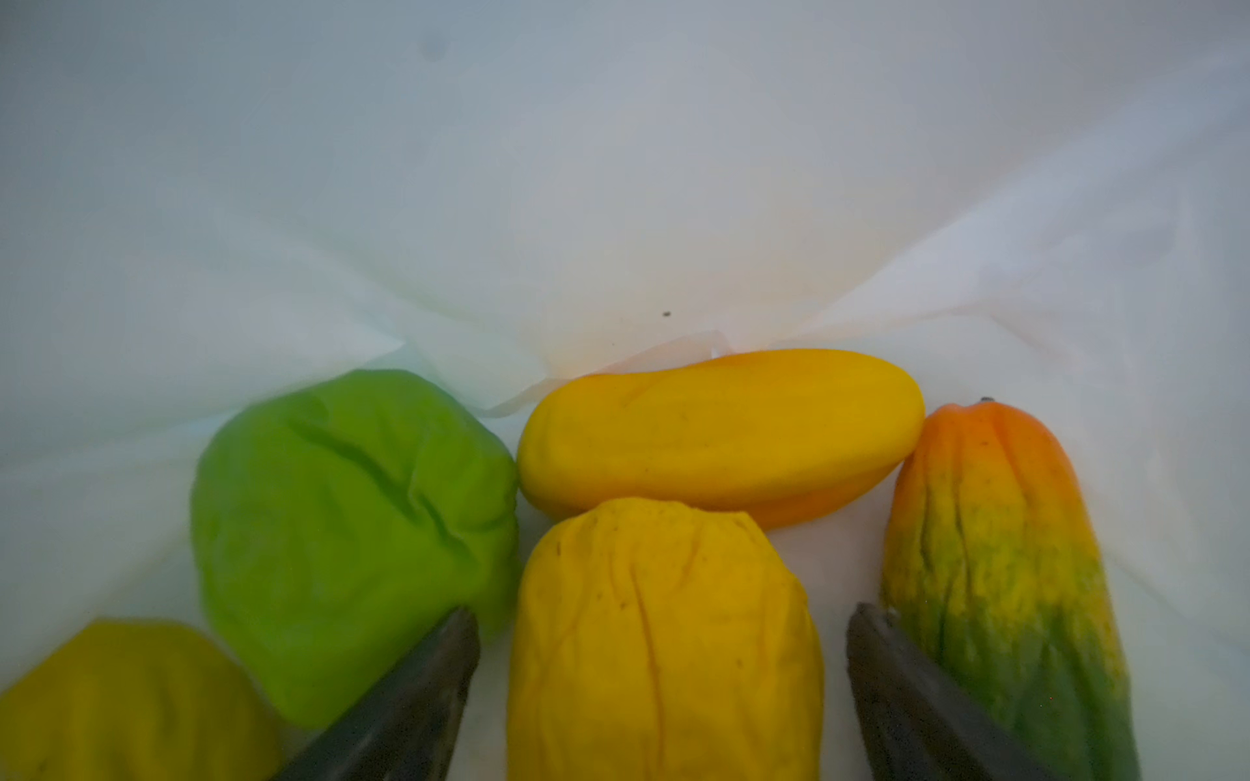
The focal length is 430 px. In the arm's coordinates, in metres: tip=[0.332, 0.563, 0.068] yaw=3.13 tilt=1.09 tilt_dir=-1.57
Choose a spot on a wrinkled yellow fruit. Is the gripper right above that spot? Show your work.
Wrinkled yellow fruit: pixel (663, 649)
Spot straight below the gripper: (655, 626)
Gap right in the picture ≈ 0.002 m
Gap up in the picture ≈ -0.006 m
Picture right, in the arm's axes = (cos(yaw), sin(yaw)) = (cos(3.13), sin(3.13)) = (-1.000, 0.012)
Picture up, in the arm's axes = (-sin(yaw), cos(yaw)) = (-0.012, -1.000)
Move = gap right × picture right + gap up × picture up = 0.002 × (-1.000, 0.012) + (-0.006) × (-0.012, -1.000) = (-0.002, 0.006) m
Target = tip + move = (0.332, 0.563) + (-0.002, 0.006) = (0.330, 0.569) m
Distance to move = √((-0.002)² + 0.006²) = 0.006 m
Lined up (within 0.02 m)? 0.006 < 0.02, so yes
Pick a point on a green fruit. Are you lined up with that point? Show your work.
Green fruit: pixel (352, 528)
Spot straight below the gripper: (655, 626)
Gap right in the picture ≈ -0.067 m
Gap up in the picture ≈ 0.017 m
Picture right, in the arm's axes = (cos(yaw), sin(yaw)) = (cos(3.13), sin(3.13)) = (-1.000, 0.012)
Picture up, in the arm's axes = (-sin(yaw), cos(yaw)) = (-0.012, -1.000)
Move = gap right × picture right + gap up × picture up = -0.067 × (-1.000, 0.012) + 0.017 × (-0.012, -1.000) = (0.067, -0.018) m
Target = tip + move = (0.332, 0.563) + (0.067, -0.018) = (0.399, 0.545) m
Distance to move = √(0.067² + (-0.018)²) = 0.069 m
Lined up (within 0.02 m)? 0.069 ≥ 0.02, so no
